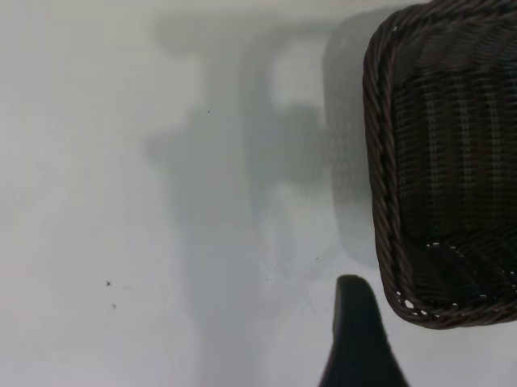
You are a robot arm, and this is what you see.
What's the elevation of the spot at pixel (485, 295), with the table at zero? about 0.093 m
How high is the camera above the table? about 0.396 m
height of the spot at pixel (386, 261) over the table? about 0.100 m
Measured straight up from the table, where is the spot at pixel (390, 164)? about 0.092 m
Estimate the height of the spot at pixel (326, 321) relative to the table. about 0.000 m
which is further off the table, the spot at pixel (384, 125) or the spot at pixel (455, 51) the spot at pixel (384, 125)
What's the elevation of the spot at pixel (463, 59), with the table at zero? about 0.026 m
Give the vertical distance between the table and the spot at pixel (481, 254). about 0.044 m
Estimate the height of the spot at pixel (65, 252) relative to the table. about 0.000 m
